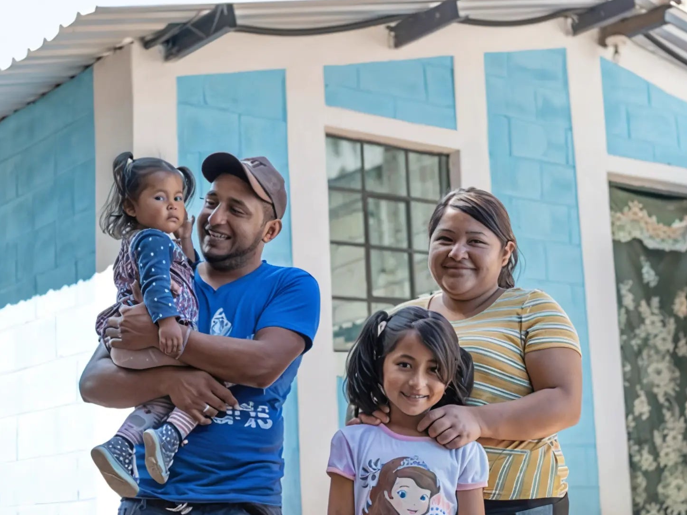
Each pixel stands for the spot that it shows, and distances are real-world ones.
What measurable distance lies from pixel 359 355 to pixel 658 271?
572cm

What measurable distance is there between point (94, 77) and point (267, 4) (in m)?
1.06

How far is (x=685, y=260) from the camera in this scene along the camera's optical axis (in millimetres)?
7983

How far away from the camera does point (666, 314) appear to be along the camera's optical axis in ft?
25.6

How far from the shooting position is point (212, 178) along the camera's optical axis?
9.26 ft

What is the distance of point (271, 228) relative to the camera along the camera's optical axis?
2.86 meters

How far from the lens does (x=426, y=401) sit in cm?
245

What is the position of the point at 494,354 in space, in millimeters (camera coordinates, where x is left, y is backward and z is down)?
(-352, -2549, 228)

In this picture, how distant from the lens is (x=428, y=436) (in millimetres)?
2449

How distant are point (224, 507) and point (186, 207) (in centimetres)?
85

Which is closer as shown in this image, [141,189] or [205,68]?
[141,189]

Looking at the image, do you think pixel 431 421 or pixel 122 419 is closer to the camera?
pixel 431 421

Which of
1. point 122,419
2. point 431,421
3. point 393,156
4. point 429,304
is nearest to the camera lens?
point 431,421

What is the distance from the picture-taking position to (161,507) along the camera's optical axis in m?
2.55

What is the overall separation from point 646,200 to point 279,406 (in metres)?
5.69

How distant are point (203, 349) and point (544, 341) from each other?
0.79 metres

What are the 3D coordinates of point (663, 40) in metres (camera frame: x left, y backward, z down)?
(-2.26, -7.68, -1.53)

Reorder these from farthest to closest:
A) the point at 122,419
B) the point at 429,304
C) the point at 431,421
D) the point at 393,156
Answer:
the point at 393,156 > the point at 122,419 > the point at 429,304 > the point at 431,421

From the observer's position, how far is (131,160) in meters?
3.04

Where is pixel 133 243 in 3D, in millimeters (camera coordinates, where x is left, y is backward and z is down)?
(532, -2805, -36)

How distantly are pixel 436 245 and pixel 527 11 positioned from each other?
466 cm

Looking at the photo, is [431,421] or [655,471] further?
[655,471]

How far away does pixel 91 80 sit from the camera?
237 inches
